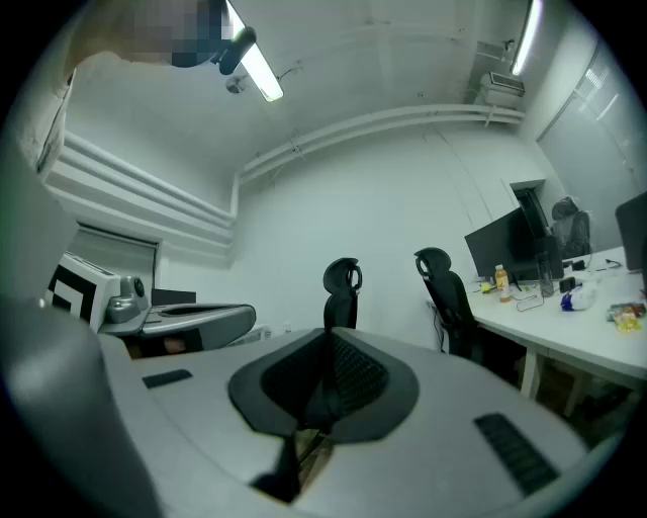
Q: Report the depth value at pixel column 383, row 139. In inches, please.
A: Looks like 70.5 in.
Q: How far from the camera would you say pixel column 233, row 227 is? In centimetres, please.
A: Pixel column 233, row 227 sits about 185.0 cm away.
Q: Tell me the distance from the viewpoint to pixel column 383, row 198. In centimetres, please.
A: It's about 164.9 cm away.
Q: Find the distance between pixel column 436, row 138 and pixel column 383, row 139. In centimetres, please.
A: That's roughly 78.2 cm.
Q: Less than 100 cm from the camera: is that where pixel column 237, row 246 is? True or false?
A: False.
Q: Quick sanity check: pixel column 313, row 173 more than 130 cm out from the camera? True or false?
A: True.
